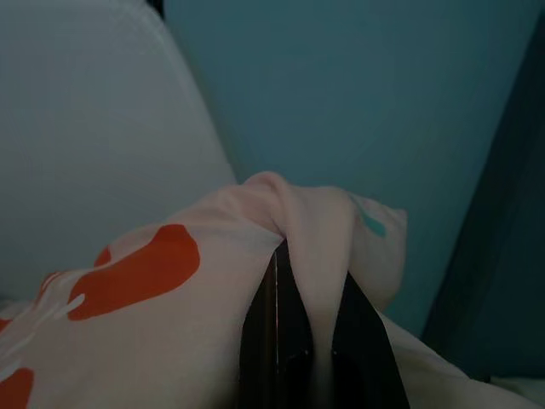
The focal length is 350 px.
**Question:** Check whether the distance from the camera to the pink cloth seen at (289, 214) exceeds 6 centimetres. True or false?
**Answer:** true

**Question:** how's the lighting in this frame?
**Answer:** It's very dim, so the whole frame looks dark and murky.

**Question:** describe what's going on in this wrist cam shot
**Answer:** A dark gripper reaches up from the bottom edge, with a fold of pale pinkish cloth between its fingers. The cloth has orange-red patches and a small teal mark, and it spreads across the lower part of the view. Behind it are a plain blue-teal surface and a pale grey shape with a rounded edge on the left.

**Question:** How far away does the surface at (278, 196) sit from the point where this was shot?
**Answer:** 11.9 centimetres

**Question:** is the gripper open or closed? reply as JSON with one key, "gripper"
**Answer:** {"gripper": "open"}

